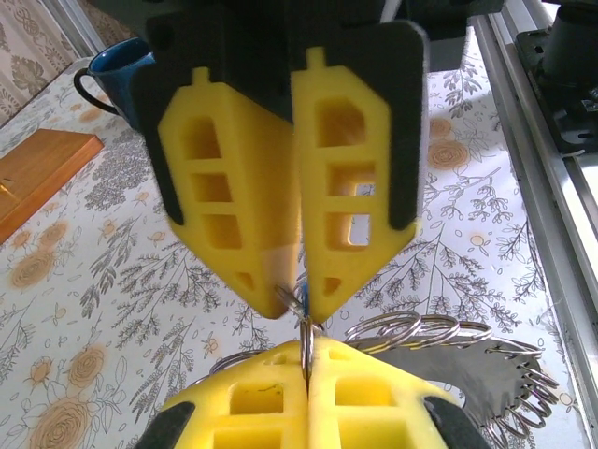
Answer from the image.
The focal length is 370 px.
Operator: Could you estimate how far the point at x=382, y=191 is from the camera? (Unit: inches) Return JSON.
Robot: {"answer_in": 3.0}
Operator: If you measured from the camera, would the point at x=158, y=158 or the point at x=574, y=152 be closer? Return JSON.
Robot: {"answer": "point at x=158, y=158"}
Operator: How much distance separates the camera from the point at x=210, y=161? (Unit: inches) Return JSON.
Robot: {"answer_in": 3.3}
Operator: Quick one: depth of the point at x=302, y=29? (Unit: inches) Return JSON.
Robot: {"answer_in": 2.7}
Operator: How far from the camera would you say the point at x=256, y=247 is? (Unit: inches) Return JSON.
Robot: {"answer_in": 3.5}
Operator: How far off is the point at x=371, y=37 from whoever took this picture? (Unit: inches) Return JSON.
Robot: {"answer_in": 2.6}
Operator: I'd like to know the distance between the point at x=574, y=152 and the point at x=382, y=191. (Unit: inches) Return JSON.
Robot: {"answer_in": 11.8}
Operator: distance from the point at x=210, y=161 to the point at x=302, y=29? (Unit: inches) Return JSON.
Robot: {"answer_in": 1.4}
